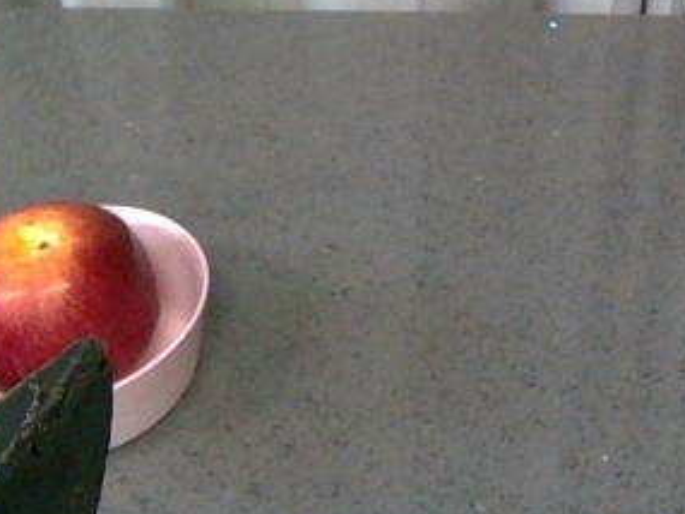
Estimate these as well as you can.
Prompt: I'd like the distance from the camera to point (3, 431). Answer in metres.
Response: 0.087m.

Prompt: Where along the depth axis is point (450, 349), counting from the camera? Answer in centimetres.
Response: 42.3cm.

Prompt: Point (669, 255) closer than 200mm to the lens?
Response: No.

